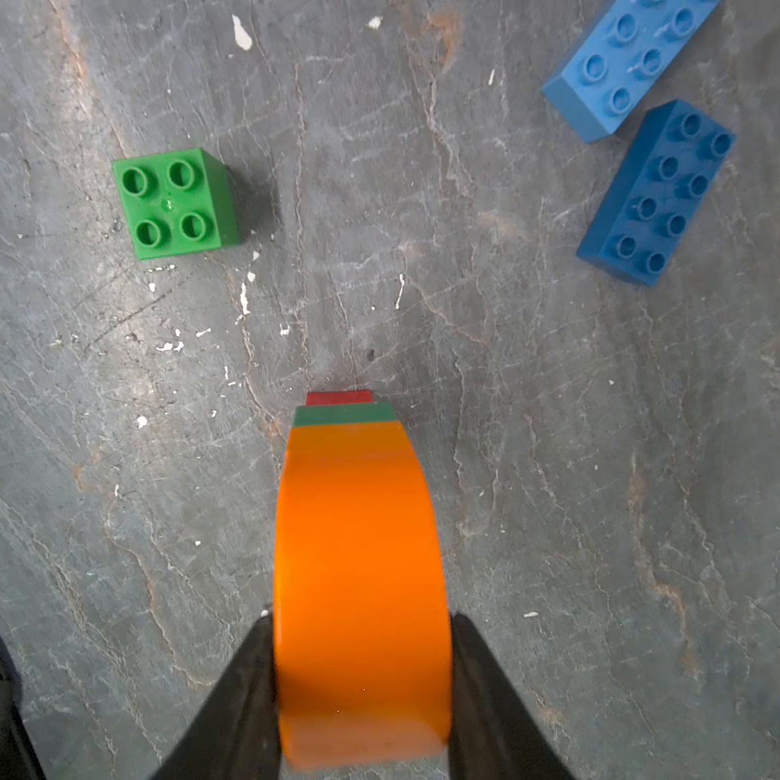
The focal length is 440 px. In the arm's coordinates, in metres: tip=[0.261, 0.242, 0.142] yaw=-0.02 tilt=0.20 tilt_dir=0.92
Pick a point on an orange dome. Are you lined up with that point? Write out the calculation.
Orange dome: at (361, 541)
Going straight down, the gripper lands at: (366, 638)
Error right in the image ≈ -0.002 m
Error up in the image ≈ 0.026 m
Image right, in the arm's axes = (cos(yaw), sin(yaw)) = (cos(-0.02), sin(-0.02)) = (1.000, -0.020)
Image up, in the arm's axes = (-sin(yaw), cos(yaw)) = (0.020, 1.000)
Move = error right * image right + error up * image up = -0.002 * (1.000, -0.020) + 0.026 * (0.020, 1.000) = (-0.001, 0.026) m
New position = tip + move = (0.261, 0.242) + (-0.001, 0.026) = (0.260, 0.268) m
Distance to move = sqrt((-0.001)^2 + 0.026^2) = 0.026 m
Lined up (within 0.02 m)? 0.026 >= 0.02, so no
